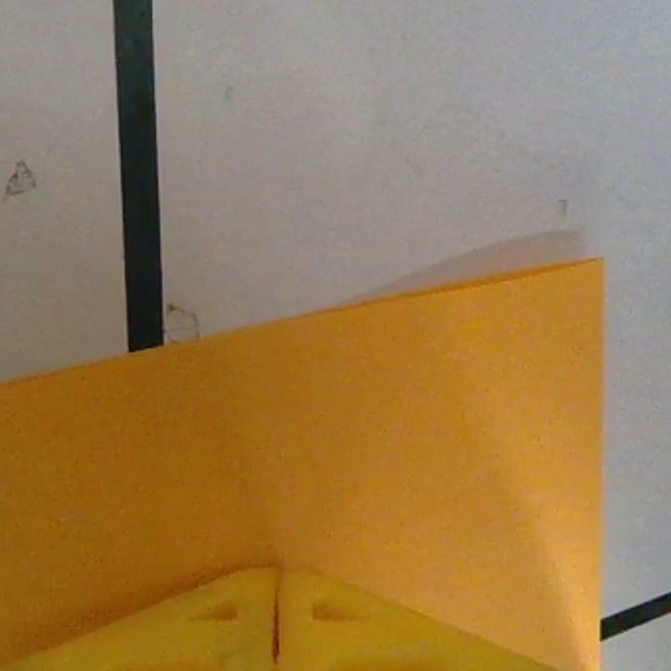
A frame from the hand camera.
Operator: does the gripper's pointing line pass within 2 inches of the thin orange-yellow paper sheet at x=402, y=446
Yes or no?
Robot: yes
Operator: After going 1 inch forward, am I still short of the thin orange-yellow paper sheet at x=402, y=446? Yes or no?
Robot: no
